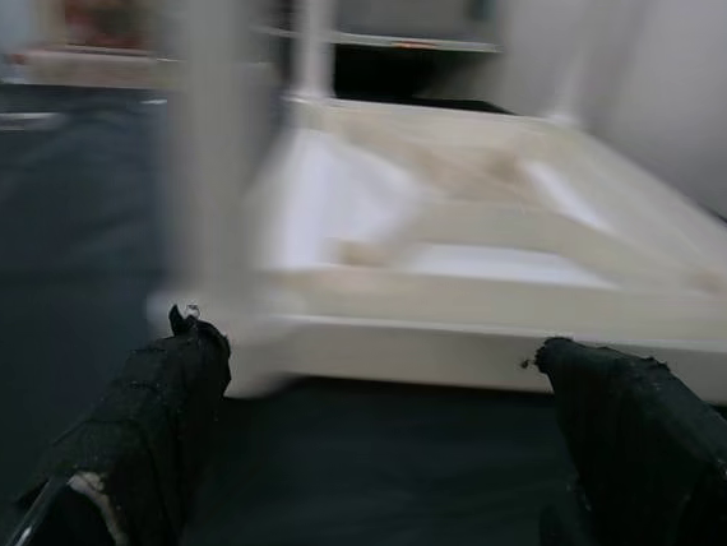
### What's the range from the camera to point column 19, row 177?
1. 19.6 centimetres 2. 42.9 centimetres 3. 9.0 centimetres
2

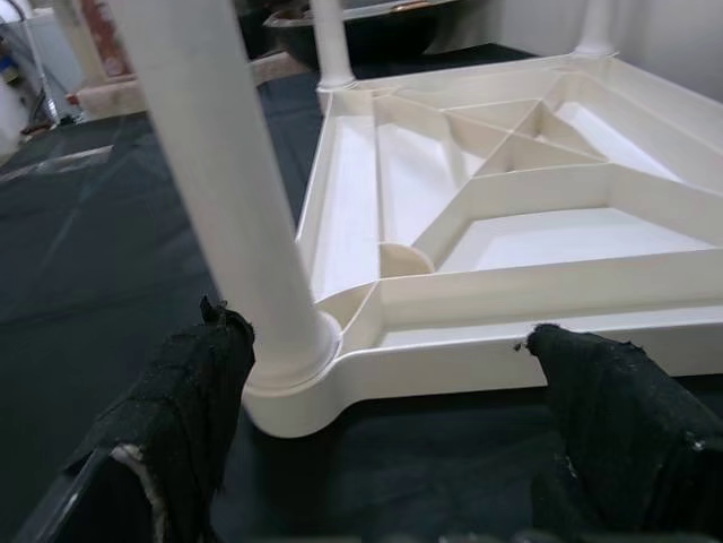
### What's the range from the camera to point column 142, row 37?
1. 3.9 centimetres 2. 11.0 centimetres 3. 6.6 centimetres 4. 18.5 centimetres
2

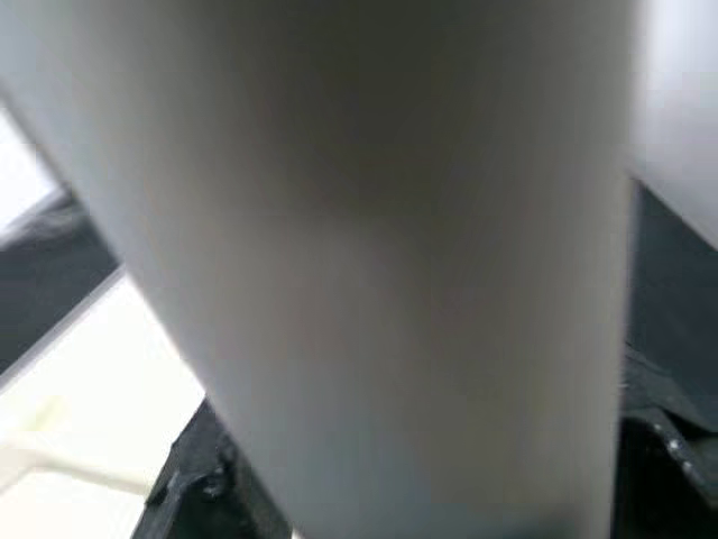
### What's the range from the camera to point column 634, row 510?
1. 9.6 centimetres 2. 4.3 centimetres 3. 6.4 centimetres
3

